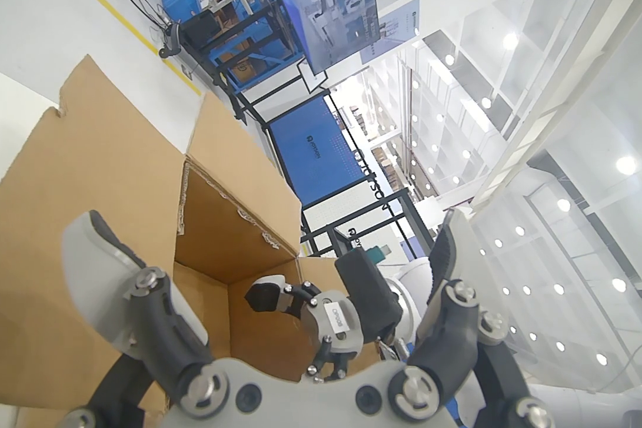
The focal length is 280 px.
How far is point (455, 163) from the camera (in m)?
6.79
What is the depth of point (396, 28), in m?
3.44
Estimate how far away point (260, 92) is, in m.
3.49
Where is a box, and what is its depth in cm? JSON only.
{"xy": [213, 215], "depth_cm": 38.2}
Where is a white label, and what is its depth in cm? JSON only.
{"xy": [333, 310], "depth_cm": 31.3}
